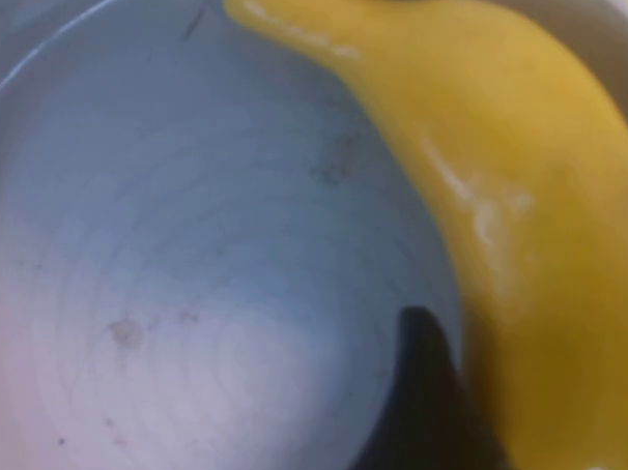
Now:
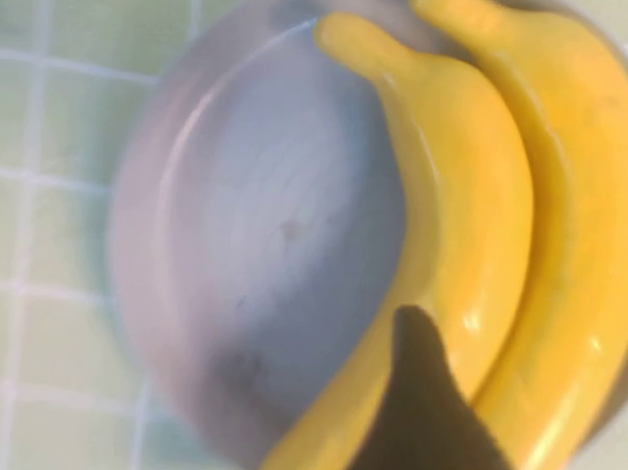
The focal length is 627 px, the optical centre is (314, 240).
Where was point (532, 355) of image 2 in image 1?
out of view
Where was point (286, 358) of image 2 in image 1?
out of view
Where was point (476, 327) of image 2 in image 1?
out of view
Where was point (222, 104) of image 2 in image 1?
[30, 119]
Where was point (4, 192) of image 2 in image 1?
out of view
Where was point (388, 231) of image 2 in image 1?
[300, 301]
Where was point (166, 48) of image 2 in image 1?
out of view
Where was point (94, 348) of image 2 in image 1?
out of view
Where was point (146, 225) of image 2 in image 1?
out of view
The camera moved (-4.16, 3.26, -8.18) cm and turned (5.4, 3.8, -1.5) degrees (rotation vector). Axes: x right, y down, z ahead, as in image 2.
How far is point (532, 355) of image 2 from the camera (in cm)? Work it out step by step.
Match in image 1: out of view, so can't triangulate
Estimated depth ~ 19.0 cm
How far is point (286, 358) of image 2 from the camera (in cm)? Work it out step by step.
Match in image 1: out of view, so can't triangulate
Estimated depth ~ 24.1 cm
